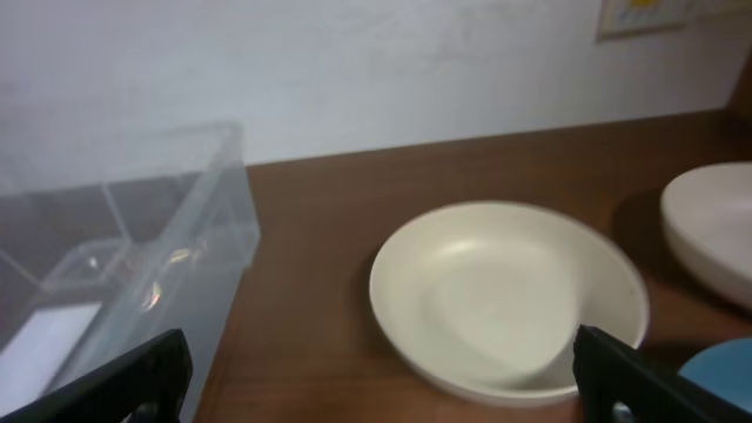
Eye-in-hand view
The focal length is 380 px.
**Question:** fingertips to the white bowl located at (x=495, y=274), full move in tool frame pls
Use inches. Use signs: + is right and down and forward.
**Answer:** [5, 5, 9]

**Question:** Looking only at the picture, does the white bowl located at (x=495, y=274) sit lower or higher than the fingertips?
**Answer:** higher

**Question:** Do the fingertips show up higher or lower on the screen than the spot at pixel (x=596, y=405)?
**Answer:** higher

